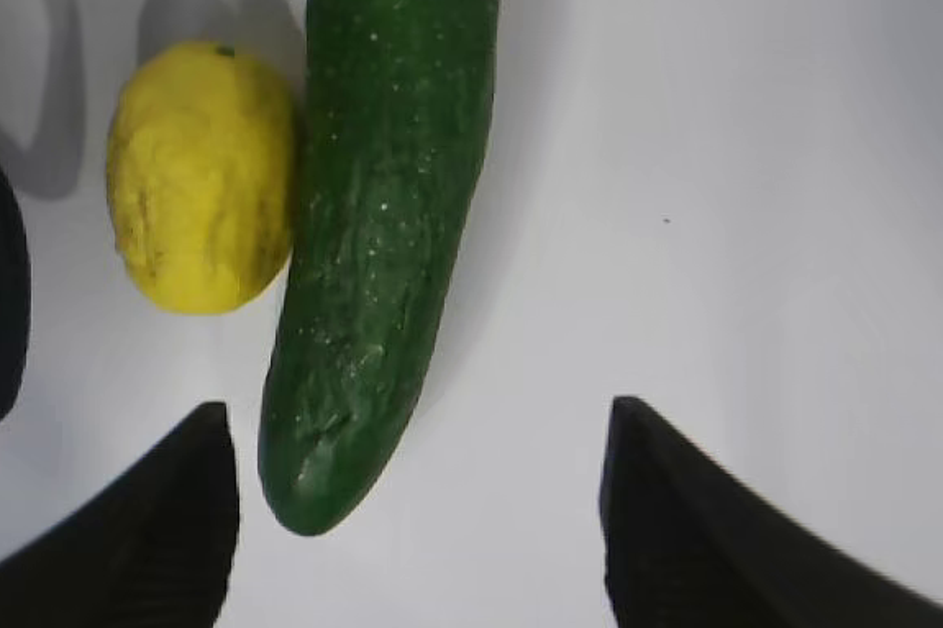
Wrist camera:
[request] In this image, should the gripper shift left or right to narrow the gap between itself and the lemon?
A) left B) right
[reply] A
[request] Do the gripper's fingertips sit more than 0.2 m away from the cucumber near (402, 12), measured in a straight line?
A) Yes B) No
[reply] B
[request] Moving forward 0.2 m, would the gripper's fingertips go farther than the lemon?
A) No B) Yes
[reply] B
